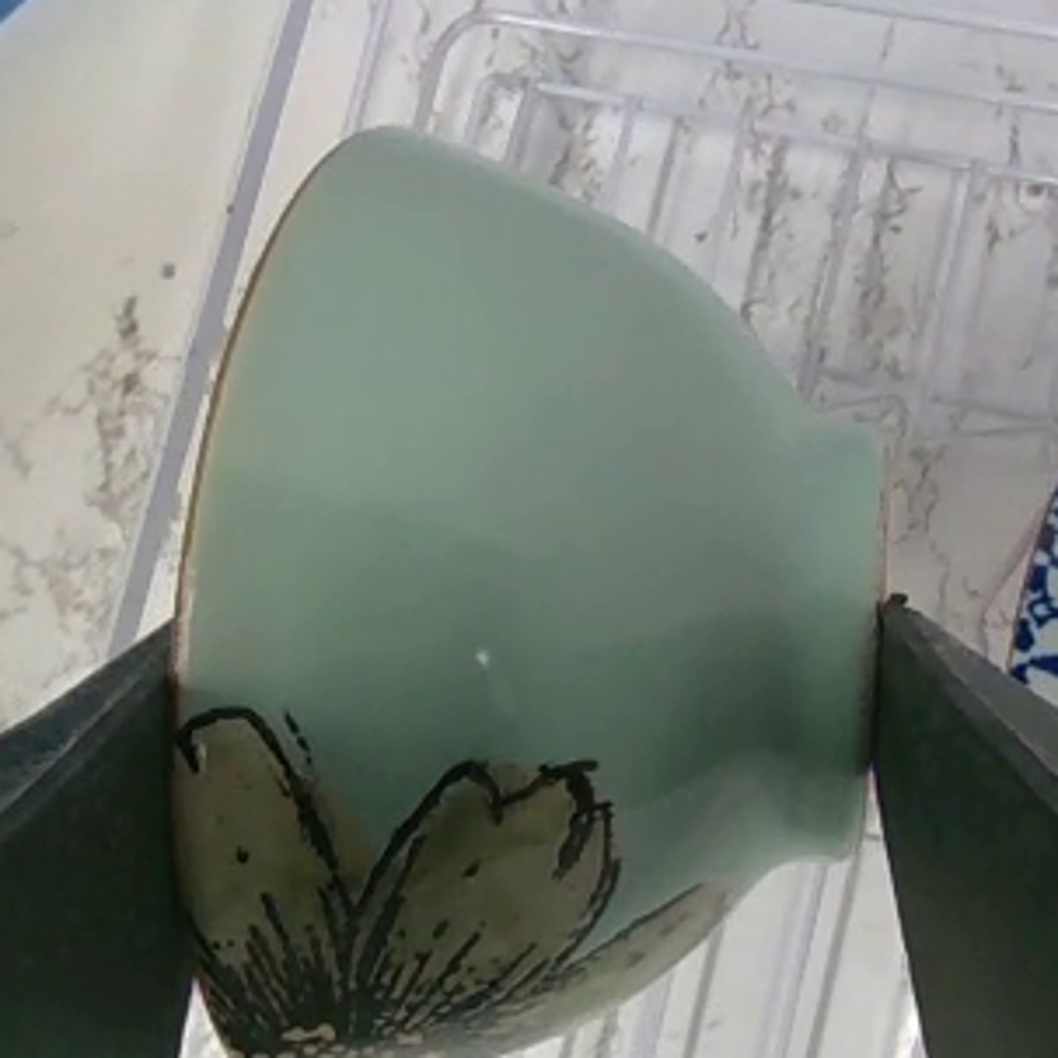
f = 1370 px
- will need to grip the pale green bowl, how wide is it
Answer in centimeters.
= 6.9
